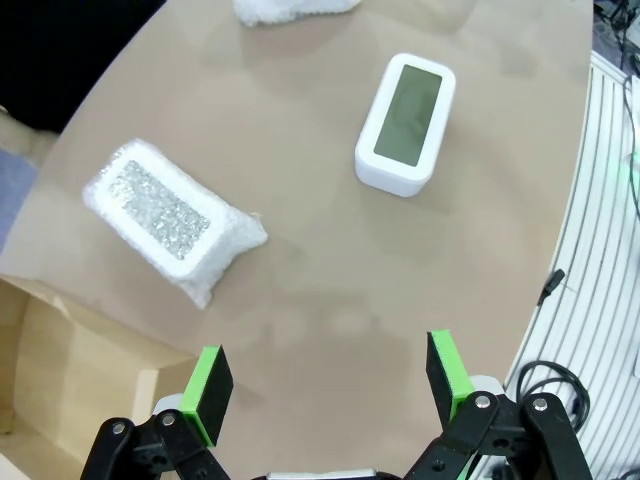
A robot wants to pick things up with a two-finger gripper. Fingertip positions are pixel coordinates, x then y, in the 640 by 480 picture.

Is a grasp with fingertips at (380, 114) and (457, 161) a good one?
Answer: No

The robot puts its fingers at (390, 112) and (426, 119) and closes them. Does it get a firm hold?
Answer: No

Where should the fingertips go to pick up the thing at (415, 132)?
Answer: [[362, 112], [446, 142]]

